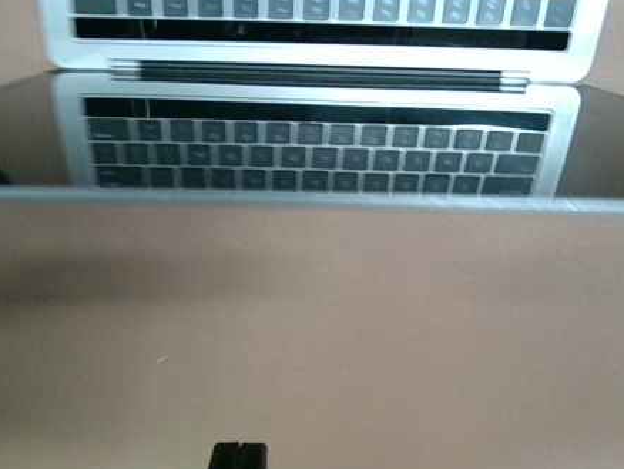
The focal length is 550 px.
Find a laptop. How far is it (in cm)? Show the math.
Position in the image: (285, 54)
Edges: (50, 57), (593, 57)
Apparent span = 593 - 50 = 543 px
True span ≈ 30.0 cm
Distance = focal length · true span / apparent span = 550 · 30.0 / 543 = 30.4 cm
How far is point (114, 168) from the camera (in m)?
0.17
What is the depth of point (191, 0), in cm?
29.0
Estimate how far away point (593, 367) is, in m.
0.40
